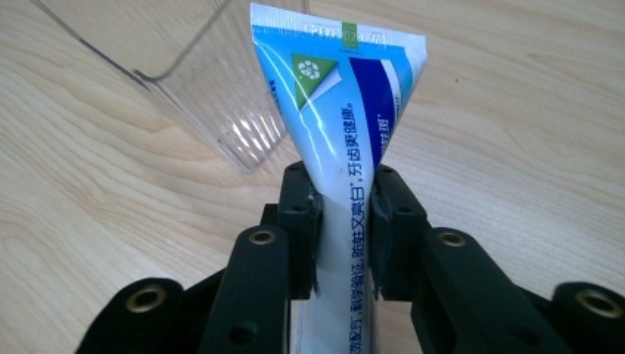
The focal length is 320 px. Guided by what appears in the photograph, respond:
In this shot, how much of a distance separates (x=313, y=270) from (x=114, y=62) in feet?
0.461

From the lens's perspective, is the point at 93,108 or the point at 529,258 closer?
the point at 529,258

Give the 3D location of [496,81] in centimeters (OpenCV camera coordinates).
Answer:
(12.3, -6.3, 21.2)

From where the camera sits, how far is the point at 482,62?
0.719 feet

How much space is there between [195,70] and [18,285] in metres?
0.206

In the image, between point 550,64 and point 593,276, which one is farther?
point 550,64

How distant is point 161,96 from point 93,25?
94 millimetres

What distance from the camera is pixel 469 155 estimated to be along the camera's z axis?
197 mm

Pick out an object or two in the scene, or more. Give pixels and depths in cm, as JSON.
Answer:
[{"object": "blue-and-white toothpaste tube", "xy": [342, 111], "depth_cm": 8.6}]

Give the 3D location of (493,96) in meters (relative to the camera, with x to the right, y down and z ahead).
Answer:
(0.119, -0.052, 0.209)

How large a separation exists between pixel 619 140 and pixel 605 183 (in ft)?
0.099

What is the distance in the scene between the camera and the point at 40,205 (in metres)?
0.229

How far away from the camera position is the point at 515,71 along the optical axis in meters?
0.213

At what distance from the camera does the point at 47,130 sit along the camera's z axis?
0.254 m

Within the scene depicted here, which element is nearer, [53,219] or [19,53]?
[53,219]

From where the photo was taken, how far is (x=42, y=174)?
0.239 meters

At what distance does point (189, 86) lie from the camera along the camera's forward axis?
0.408ft

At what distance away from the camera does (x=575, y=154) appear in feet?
0.616
